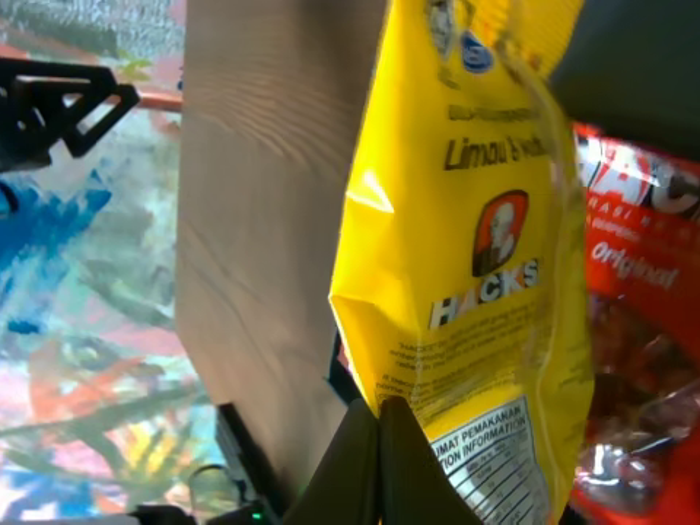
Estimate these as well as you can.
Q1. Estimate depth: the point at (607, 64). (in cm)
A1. Approx. 21.2 cm.

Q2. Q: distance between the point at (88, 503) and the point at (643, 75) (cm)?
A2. Approx. 176.5 cm.

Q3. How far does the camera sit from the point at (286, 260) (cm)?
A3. Approx. 52.1 cm.

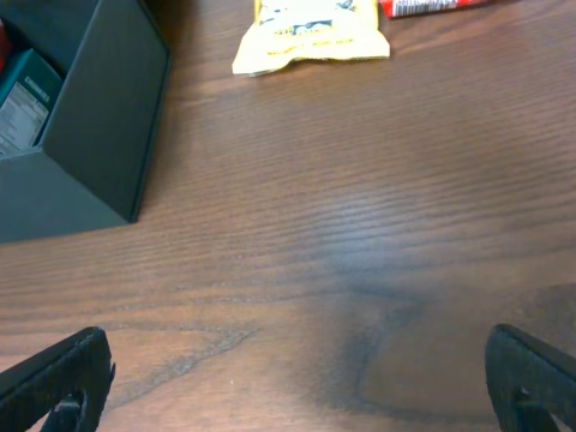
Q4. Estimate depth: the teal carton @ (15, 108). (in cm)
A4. Approx. 30.5 cm.

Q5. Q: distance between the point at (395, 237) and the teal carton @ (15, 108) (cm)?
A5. Approx. 30.5 cm.

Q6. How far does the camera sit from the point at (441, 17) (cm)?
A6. Approx. 28.0 cm.

